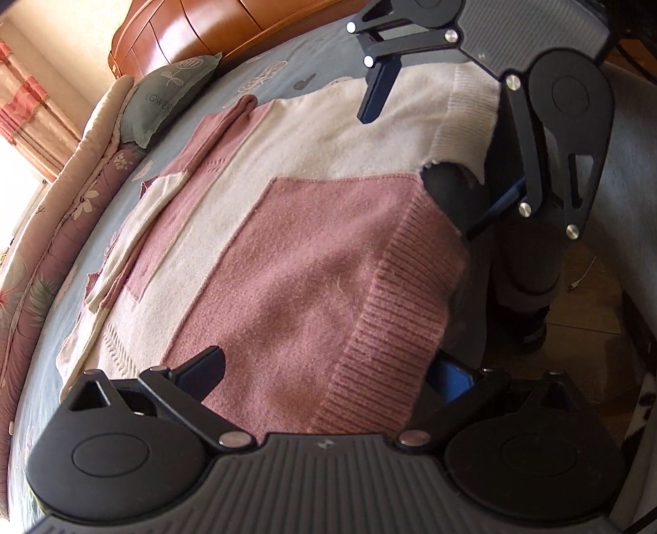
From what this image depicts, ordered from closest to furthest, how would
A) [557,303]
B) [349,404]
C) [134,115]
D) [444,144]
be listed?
[349,404] → [444,144] → [557,303] → [134,115]

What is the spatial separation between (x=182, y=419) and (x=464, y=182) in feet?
0.582

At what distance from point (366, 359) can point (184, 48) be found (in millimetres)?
1287

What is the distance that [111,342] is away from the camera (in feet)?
0.829

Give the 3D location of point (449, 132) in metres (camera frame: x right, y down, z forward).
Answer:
(0.080, -0.093, 0.169)

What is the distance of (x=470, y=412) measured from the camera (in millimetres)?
68

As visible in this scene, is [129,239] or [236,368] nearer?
[236,368]

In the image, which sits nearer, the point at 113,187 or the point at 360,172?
the point at 360,172

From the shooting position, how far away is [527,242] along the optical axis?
0.974ft

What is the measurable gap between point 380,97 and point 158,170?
53.5cm

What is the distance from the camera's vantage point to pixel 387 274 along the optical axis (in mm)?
136

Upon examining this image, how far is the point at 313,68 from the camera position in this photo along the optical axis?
37.5 cm

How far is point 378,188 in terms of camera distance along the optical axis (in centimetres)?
16.9

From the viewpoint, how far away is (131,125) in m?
0.754

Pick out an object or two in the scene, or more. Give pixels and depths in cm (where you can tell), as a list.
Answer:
- blue bed sheet (287,78): 41.2 cm
- rolled floral quilt (61,229)
- wooden headboard (246,24): 68.7 cm
- green pillow (164,98): 74.9 cm

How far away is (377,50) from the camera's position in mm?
144

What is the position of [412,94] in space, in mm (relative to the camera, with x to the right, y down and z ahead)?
(70, -147, 207)

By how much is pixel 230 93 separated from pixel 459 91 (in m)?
0.608
